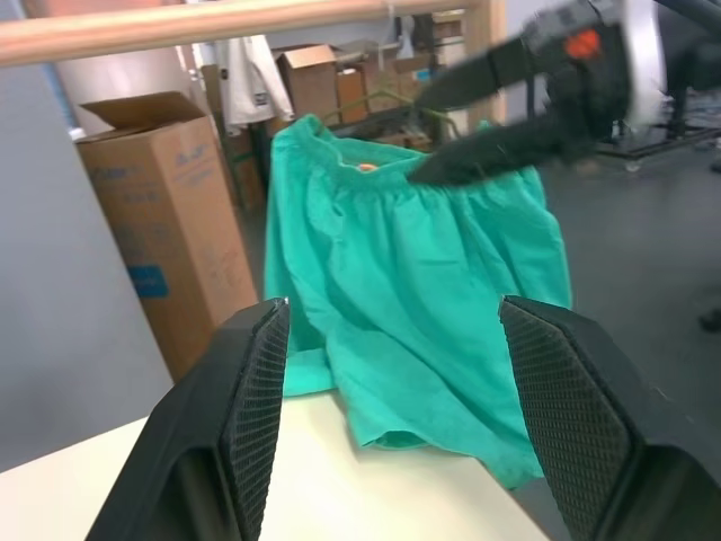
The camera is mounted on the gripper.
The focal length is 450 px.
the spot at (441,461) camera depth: 12 in
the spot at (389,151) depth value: 17 in
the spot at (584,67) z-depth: 7 in
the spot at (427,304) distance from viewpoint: 15 in
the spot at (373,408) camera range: 12 in
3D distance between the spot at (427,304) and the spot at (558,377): 12 in
